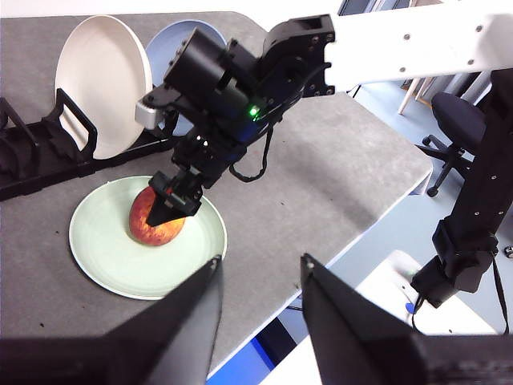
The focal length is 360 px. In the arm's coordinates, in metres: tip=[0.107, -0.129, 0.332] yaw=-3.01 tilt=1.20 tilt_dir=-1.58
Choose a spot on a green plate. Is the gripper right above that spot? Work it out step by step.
Green plate: at (105, 249)
Where the gripper would land: below the picture
Gap right in the picture ≈ -0.102 m
Gap up in the picture ≈ 0.219 m
Picture right, in the arm's axes = (cos(yaw), sin(yaw)) = (cos(-3.01), sin(-3.01)) = (-0.991, -0.131)
Picture up, in the arm's axes = (-sin(yaw), cos(yaw)) = (0.131, -0.991)
Move = gap right × picture right + gap up × picture up = -0.102 × (-0.991, -0.131) + 0.219 × (0.131, -0.991) = (0.130, -0.204) m
Goal = tip + move = (0.107, -0.129) + (0.130, -0.204) = (0.237, -0.333) m
Length of the move = √(0.130² + (-0.204)²) = 0.242 m
Lined up (within 0.02 m)? 0.242 ≥ 0.02, so no
